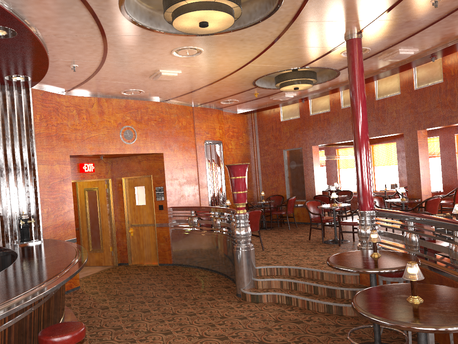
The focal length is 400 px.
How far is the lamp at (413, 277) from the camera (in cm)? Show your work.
Edge pixels: (410, 261), (418, 304)
Actual span ≈ 28.3 cm
Span in the image = √((418 − 410)² + (304 − 261)²) = 44 px
Distance = focal length × actual span ÷ span in the image = 400 × 28.3 ÷ 44 = 257.3 cm
